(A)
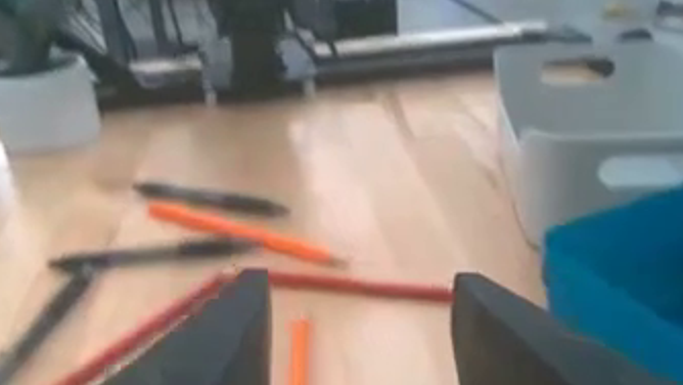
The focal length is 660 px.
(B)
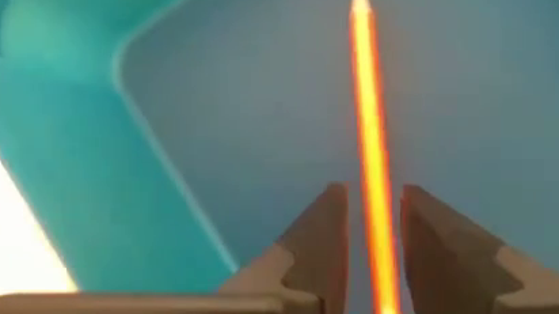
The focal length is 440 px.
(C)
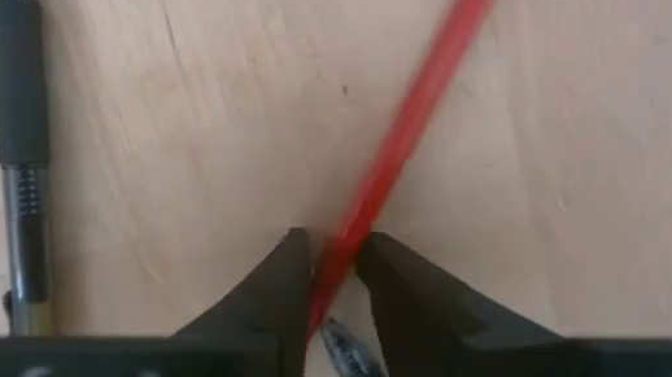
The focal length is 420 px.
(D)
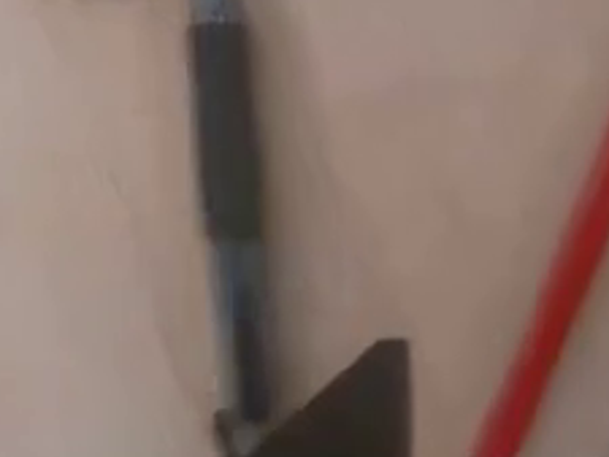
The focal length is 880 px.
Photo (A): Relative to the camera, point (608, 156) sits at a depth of 38 cm.
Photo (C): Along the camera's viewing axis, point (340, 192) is 8 cm out.
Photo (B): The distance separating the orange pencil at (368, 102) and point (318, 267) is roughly 10 cm.
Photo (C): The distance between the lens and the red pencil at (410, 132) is 8 cm.
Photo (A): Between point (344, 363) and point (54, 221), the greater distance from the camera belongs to point (54, 221).
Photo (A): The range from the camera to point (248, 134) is 64 cm.
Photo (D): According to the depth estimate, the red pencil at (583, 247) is 14 cm from the camera.
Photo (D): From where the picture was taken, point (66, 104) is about 19 cm away.
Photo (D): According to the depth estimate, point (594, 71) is 15 cm from the camera.
